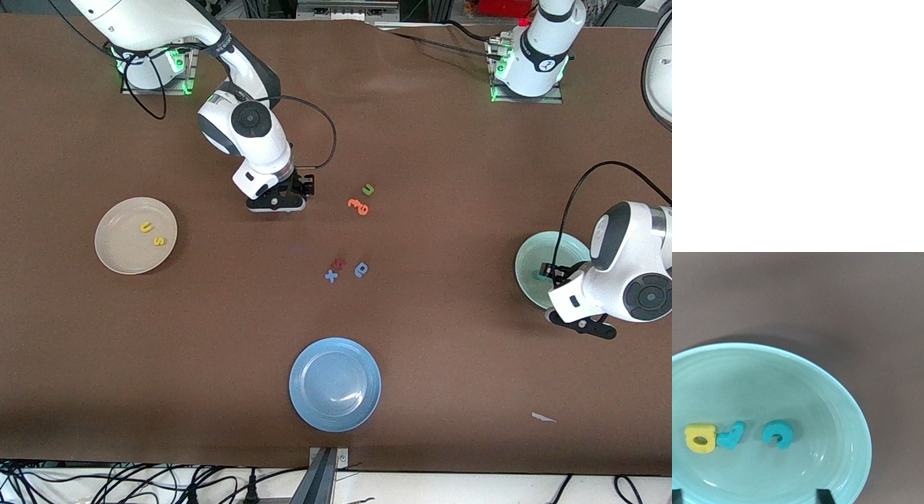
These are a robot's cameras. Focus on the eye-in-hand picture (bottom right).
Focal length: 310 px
Operator: From the green plate located at column 750, row 383, how far is the spot at pixel column 815, row 405? [inches]
Robot: 2.0 in.
Operator: Taking depth into account, what's the distance between the spot at pixel column 742, row 334 and the spot at pixel column 835, row 483? [inches]
Robot: 5.7 in.
Operator: ok so the spot at pixel column 754, row 490 and the green plate located at column 750, row 383, which one is further away from the camera in this shot
Robot: The spot at pixel column 754, row 490.
Operator: The spot at pixel column 683, row 496 further away than the spot at pixel column 799, row 286? Reply YES or NO.
Robot: YES.
Operator: What's the depth to the spot at pixel column 815, row 405? [inches]
Robot: 9.2 in.
Operator: distance from camera to the spot at pixel column 835, row 483? [inches]
Robot: 10.2 in.
Operator: Is the spot at pixel column 683, row 447 at less than 6 in from the camera? Reply YES or NO.
Robot: NO.
Operator: Estimate the distance between the camera and the spot at pixel column 742, row 334. [inches]
Robot: 8.5 in.
